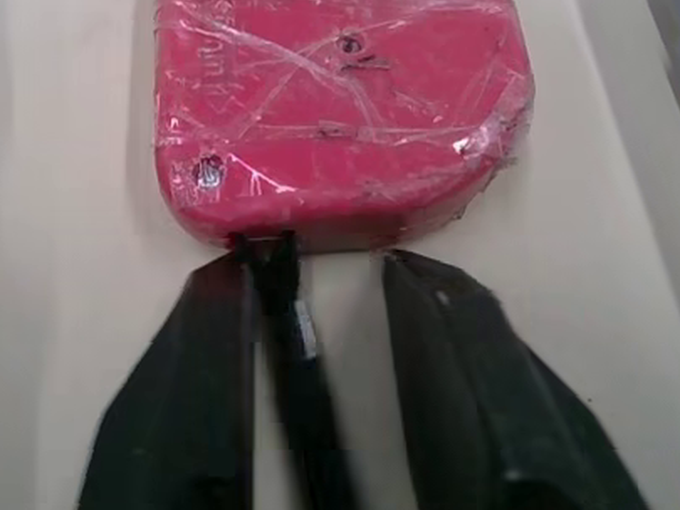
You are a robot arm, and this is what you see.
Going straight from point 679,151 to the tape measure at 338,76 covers 6 cm.
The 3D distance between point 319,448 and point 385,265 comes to 3 cm.
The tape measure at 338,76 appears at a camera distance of 9 cm.
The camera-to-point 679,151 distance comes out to 11 cm.
